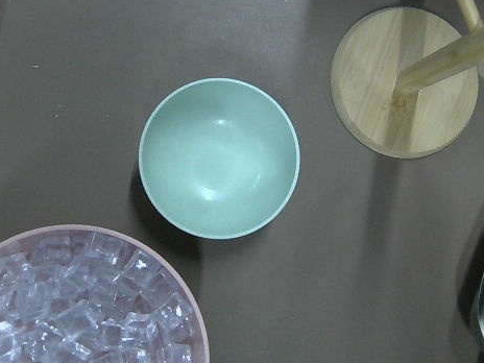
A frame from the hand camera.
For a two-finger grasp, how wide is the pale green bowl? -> Approx. 0.133 m.
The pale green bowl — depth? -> Approx. 0.448 m.
